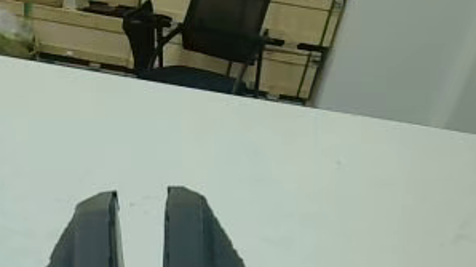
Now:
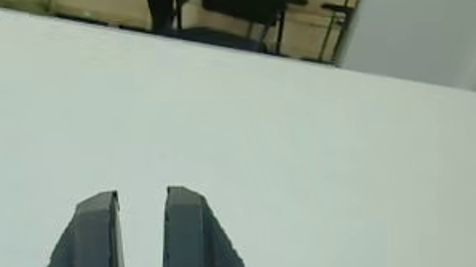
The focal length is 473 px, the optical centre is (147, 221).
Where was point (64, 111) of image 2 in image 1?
[32, 151]
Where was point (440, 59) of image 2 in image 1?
[413, 97]
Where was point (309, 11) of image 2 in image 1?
[286, 51]
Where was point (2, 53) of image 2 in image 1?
out of view
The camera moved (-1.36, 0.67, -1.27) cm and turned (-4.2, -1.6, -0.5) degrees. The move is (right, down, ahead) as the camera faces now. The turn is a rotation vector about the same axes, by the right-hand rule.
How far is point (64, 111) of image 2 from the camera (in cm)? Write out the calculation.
Match in image 1: (32, 151)
Lens distortion: small
Corrected for the turn = (32, 151) rotated by (4.2, 1.6, 0.5) degrees = (45, 115)
Shift in x = 45 − 64 = -19 px
Pixels from centre = 45 − 147 = -102 px
Depth = (focal length × move right − pixels from centre × move ahead) ÷ shift = (473 × (-1.36) − (-102) × (-1.27)) ÷ (-19) = (-643.28 − 129.54) ÷ (-19) = -772.82 ÷ (-19) = 40.7 cm
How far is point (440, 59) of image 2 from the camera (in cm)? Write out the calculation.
Match in image 1: (413, 97)
Lens distortion: small
Corrected for the turn = (413, 97) rotated by (4.2, 1.6, 0.5) degrees = (438, 59)
Shift in x = 438 − 440 = -2 px, too small to triangulate
Depth ≈ 236.6 cm
